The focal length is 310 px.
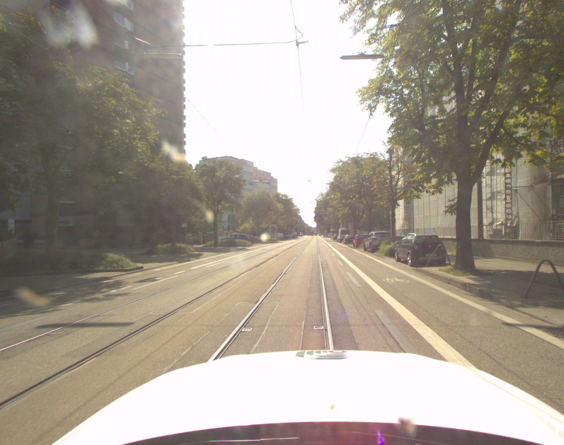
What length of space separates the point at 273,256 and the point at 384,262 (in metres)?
8.13

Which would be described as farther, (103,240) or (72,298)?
(103,240)

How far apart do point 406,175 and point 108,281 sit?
18.8 metres

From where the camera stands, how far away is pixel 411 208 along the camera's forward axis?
2045 inches

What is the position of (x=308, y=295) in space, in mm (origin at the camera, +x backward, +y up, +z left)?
(-7525, -1767, -691)

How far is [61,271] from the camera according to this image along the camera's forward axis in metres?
14.2

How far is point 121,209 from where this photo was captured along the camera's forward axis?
35643 mm

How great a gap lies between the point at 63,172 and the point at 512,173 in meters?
24.5

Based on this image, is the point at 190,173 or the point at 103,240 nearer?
the point at 190,173

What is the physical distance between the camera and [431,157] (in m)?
11.6

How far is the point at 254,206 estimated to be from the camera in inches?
2485

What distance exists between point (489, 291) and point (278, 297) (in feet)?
16.8

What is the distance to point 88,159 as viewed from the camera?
13969 mm

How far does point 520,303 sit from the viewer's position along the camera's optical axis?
6.11m

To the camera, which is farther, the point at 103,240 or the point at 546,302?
the point at 103,240

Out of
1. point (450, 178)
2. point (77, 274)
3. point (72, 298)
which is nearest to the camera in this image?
point (72, 298)

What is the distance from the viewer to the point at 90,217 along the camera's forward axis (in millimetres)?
38689

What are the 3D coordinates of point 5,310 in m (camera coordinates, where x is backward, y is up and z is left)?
(-7.58, -1.93, 5.98)

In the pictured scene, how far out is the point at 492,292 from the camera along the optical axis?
6955 mm

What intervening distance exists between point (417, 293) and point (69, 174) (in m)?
16.6

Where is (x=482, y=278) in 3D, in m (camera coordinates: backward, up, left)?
(-8.96, -1.69, -6.20)

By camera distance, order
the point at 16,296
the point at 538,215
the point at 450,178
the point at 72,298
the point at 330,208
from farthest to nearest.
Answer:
the point at 330,208 → the point at 538,215 → the point at 450,178 → the point at 16,296 → the point at 72,298

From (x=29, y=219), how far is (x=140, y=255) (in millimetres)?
33577
